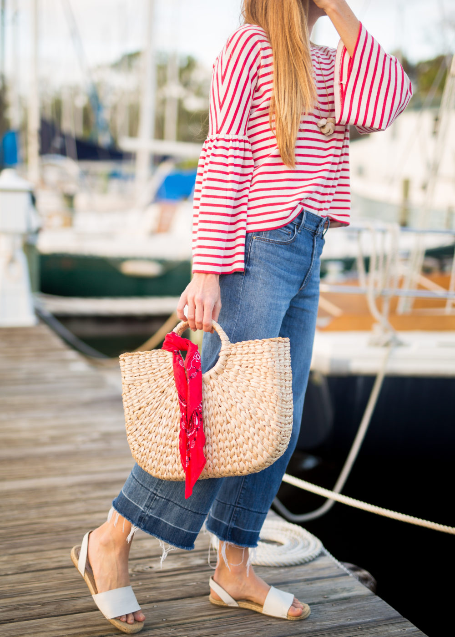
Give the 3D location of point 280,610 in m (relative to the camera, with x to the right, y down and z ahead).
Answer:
(0.13, 0.70, 1.34)

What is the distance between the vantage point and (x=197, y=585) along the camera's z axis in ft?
4.90

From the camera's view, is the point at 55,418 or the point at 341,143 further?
the point at 55,418

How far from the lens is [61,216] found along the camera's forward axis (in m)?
9.77

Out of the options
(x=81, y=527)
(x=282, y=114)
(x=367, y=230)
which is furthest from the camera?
(x=367, y=230)

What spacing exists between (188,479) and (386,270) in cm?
185

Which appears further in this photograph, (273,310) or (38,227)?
(38,227)

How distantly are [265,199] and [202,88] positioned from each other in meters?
40.3

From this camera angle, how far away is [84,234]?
29.5ft

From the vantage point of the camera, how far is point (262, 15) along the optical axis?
3.88 feet

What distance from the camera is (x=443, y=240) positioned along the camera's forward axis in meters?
8.09

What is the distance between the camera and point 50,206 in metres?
11.6

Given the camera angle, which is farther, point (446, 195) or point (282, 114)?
point (446, 195)

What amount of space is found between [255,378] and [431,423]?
2.03 metres

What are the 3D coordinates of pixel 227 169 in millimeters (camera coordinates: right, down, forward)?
(0, -301, 1122)

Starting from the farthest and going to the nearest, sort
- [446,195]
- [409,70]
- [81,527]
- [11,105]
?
[11,105], [409,70], [446,195], [81,527]

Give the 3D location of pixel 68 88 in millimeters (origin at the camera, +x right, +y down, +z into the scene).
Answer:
(-6547, -9488, 22812)

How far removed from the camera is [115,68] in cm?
2278

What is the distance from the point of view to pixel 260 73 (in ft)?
3.73

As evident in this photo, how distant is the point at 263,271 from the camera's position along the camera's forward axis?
3.84 feet

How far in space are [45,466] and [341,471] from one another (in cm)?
162

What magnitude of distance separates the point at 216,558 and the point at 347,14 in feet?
4.77

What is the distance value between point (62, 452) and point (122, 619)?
124 centimetres
